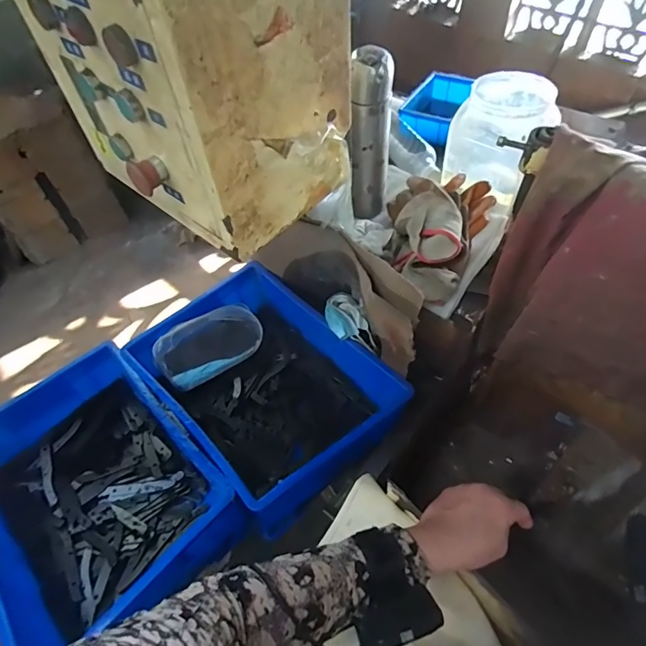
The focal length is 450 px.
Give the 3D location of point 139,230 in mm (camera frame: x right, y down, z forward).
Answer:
(-826, -417, 2012)

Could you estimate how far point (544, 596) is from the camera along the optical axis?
1.746 feet

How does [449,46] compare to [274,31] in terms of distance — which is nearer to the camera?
[274,31]

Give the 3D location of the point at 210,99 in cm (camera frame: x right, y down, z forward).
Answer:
(-9.3, -18.5, 37.0)

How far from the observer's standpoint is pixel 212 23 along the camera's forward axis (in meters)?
0.339

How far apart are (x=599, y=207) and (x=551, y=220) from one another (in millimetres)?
50

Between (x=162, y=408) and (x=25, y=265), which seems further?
(x=25, y=265)

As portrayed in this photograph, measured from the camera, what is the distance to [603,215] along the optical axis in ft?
1.508

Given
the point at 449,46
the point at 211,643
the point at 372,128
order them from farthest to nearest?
the point at 449,46
the point at 372,128
the point at 211,643

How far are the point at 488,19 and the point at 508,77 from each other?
1999 mm

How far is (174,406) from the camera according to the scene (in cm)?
70.2

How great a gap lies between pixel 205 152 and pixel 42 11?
20.6 cm

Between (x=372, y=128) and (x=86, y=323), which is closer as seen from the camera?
(x=372, y=128)

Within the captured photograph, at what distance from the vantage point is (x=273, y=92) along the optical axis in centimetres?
41.6

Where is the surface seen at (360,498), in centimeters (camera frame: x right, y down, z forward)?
(4.7, 22.3, 56.9)

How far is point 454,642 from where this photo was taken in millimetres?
488

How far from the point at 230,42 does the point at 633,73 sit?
227.1 cm

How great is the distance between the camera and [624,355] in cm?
46.4

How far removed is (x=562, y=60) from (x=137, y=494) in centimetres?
244.1

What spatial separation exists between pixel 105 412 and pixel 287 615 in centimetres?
58.5

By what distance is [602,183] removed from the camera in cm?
46.2

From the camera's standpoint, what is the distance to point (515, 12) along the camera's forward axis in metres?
2.140

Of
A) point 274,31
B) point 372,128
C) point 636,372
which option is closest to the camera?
point 274,31
